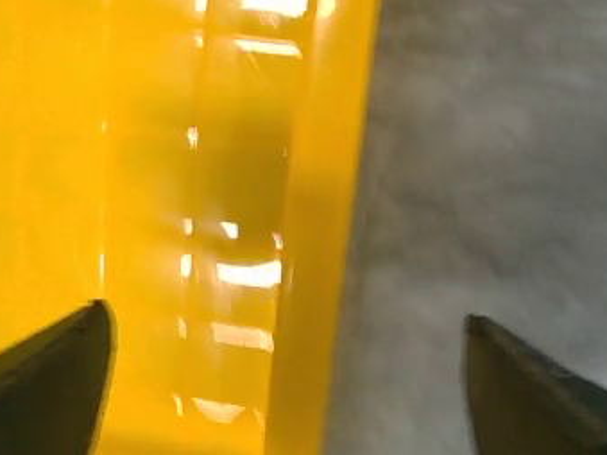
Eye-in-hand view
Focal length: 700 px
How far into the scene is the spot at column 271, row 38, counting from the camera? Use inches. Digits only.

7

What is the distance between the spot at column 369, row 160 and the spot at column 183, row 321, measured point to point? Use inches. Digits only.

3

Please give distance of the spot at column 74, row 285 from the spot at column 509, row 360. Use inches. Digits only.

6

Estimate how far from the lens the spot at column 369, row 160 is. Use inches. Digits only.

7

